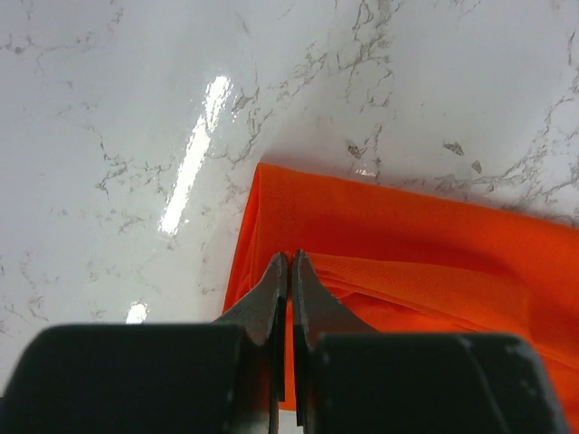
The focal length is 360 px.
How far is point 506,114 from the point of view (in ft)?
0.695

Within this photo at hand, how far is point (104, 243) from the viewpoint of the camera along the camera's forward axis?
228mm

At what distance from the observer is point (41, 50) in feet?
0.611

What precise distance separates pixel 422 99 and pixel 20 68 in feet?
0.734

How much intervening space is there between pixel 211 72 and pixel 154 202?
0.086 meters

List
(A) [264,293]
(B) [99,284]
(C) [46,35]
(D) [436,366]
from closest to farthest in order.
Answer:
(D) [436,366], (A) [264,293], (C) [46,35], (B) [99,284]

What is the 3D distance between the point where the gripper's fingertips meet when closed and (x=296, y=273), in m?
0.031

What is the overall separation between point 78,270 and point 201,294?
3.23 inches

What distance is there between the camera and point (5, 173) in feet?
0.684

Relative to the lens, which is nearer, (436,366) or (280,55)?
(436,366)

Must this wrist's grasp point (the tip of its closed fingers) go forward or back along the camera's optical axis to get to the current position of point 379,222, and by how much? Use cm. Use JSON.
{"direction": "forward", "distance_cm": 5.8}

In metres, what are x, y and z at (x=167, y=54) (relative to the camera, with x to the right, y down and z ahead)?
(-0.069, -0.089, 0.190)

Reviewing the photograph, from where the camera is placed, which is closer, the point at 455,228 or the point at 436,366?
the point at 436,366

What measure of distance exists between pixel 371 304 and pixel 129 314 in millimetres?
167

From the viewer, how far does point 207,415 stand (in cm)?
2.9

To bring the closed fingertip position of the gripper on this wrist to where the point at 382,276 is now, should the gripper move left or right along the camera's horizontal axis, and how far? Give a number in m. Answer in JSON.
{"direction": "right", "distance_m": 0.045}

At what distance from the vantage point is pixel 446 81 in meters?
0.203

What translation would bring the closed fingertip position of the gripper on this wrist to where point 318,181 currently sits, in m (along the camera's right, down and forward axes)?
(0.016, -0.040, 0.056)

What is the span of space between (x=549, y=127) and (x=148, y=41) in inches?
9.45

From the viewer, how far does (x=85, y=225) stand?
0.223 m

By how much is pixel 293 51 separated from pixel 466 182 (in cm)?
13.4

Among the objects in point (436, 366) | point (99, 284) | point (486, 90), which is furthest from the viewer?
point (99, 284)

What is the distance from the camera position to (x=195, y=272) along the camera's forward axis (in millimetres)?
239

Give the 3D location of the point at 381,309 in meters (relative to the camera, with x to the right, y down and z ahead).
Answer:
(0.057, 0.061, 0.235)

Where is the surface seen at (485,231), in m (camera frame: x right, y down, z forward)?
(0.119, 0.008, 0.220)

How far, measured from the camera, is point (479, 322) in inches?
7.37

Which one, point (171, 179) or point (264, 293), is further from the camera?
point (171, 179)
